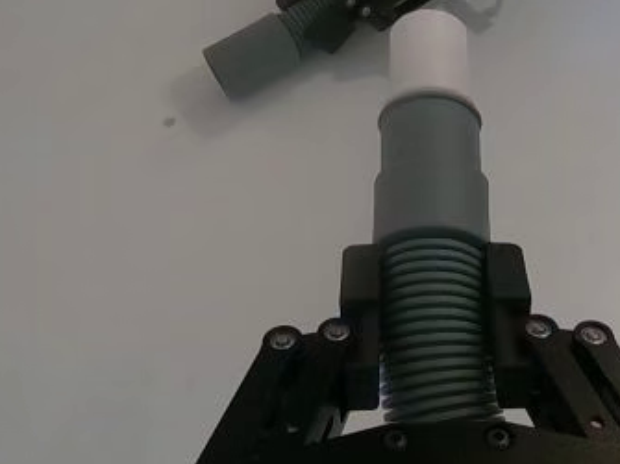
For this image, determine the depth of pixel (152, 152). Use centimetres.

Roughly 32.8cm from the viewpoint.

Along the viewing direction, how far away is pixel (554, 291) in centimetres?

About 27.0cm.

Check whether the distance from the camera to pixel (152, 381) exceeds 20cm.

yes

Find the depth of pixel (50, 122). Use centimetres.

The depth is 34.3cm.

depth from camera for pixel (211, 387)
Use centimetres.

Around 26.7cm.

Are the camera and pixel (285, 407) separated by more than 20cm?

no

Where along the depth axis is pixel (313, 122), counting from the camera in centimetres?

Roughly 33.0cm.

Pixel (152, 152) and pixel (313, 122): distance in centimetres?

About 7.1cm.

